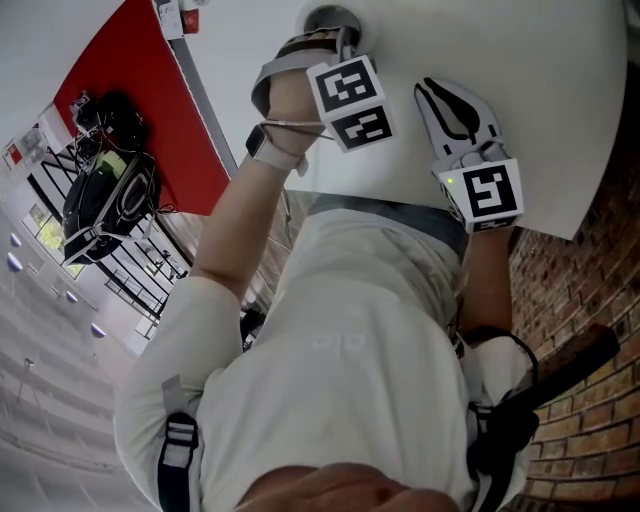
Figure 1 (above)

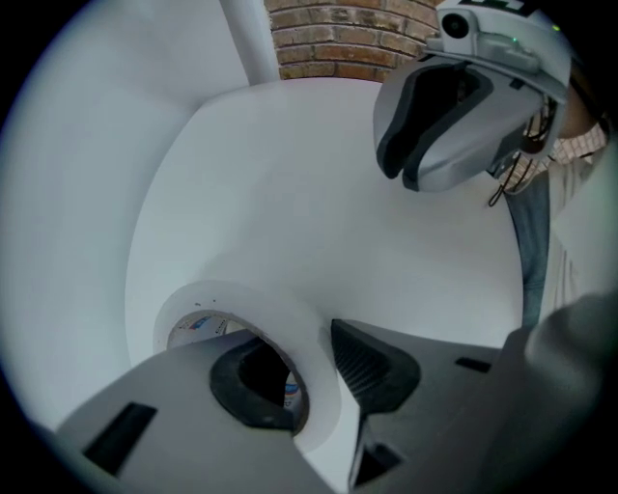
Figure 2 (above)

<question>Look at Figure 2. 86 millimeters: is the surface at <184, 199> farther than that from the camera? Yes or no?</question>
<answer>Yes.</answer>
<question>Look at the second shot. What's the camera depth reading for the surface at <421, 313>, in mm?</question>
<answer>109 millimeters.</answer>
